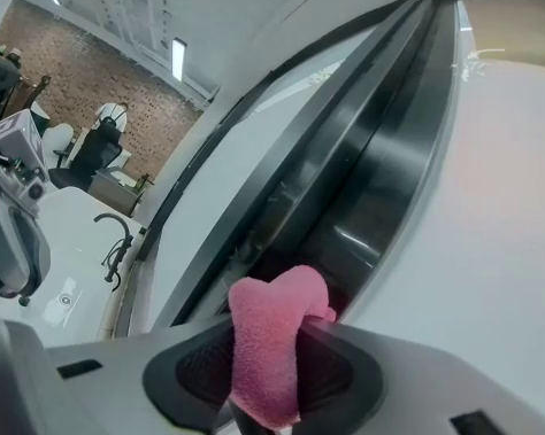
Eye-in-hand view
1. which is deeper the point at (179, 94) or the point at (292, 253)
a: the point at (179, 94) b: the point at (292, 253)
a
2. Distance from camera to the point at (224, 241): does it exceed 3.1 inches?
a: No b: Yes
b
3. Would you say the point at (246, 359) sits under 5.1 inches away from the camera?
a: No b: Yes
b
4. Which would the camera see as farther away: the point at (237, 253) or the point at (219, 84)?
a: the point at (219, 84) b: the point at (237, 253)
a
5. How far away from the viewer does the point at (202, 83) sit?
a: 108 inches b: 167 inches c: 45 inches d: 70 inches
a
6. If I drew a straight line from the point at (224, 241) to the point at (202, 83), how long would it be?
a: 107 inches b: 153 inches c: 218 inches d: 75 inches
b
7. How far is the point at (246, 359) from the point at (237, 253)?
a: 3 inches b: 2 inches c: 7 inches d: 5 inches
d
